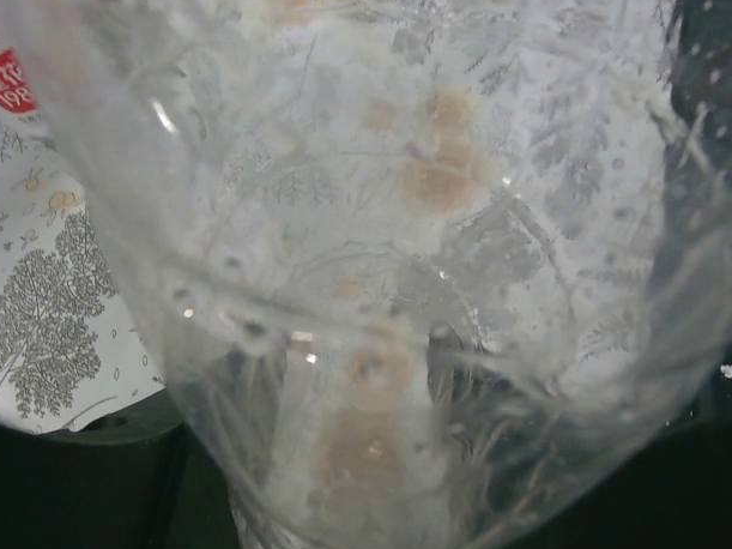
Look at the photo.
> camera to the spot at <706, 167> distance pls
a. 23 centimeters b. 42 centimeters
a
> what's the real distance the spot at <13, 278> to the spot at <706, 167>
a. 37 centimeters b. 19 centimeters c. 5 centimeters d. 10 centimeters
a
> Which is closer to where the photo was taken from, the spot at <524, 125> or the spot at <613, 300>?
a. the spot at <613, 300> b. the spot at <524, 125>
a
